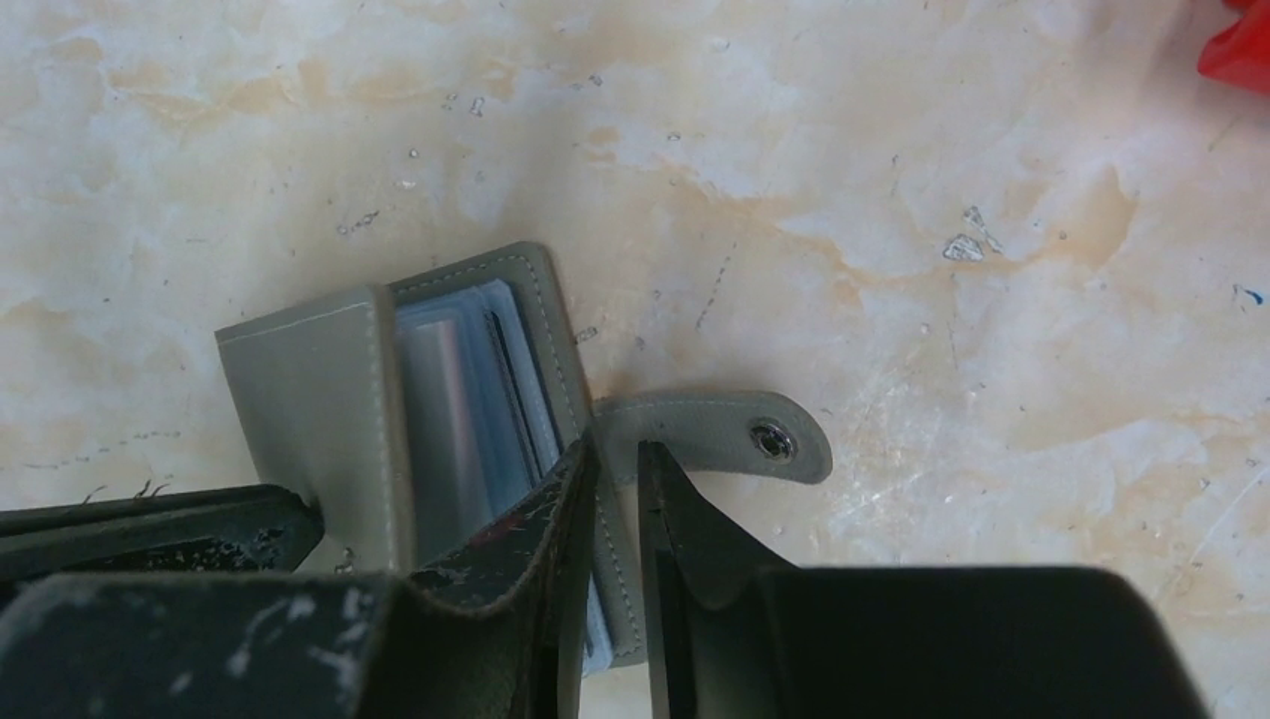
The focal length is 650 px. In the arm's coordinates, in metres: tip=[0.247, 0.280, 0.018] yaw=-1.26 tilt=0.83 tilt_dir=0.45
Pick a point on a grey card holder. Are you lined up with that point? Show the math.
Grey card holder: pixel (319, 358)
Going straight down, the gripper lands at: (620, 450)
Error right in the picture ≈ -0.056 m
Error up in the picture ≈ 0.022 m
Picture right, in the arm's axes = (cos(yaw), sin(yaw)) = (cos(-1.26), sin(-1.26)) = (0.306, -0.952)
Picture up, in the arm's axes = (-sin(yaw), cos(yaw)) = (0.952, 0.306)
Move = error right * picture right + error up * picture up = -0.056 * (0.306, -0.952) + 0.022 * (0.952, 0.306) = (0.004, 0.060) m
Target = tip + move = (0.247, 0.280) + (0.004, 0.060) = (0.251, 0.340) m
Distance to move = sqrt(0.004^2 + 0.060^2) = 0.060 m
Lined up (within 0.02 m)? 0.060 >= 0.02, so no
